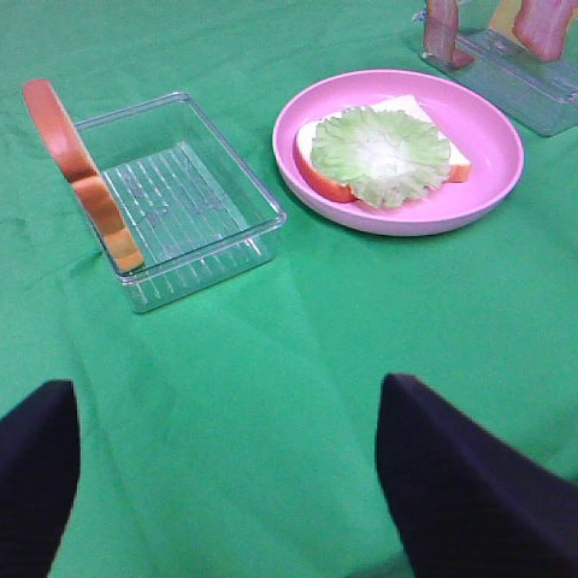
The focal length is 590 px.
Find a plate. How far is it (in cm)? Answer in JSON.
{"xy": [475, 125], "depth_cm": 54.9}
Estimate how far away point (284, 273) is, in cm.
46.4
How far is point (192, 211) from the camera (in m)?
0.51
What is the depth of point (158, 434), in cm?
38.1
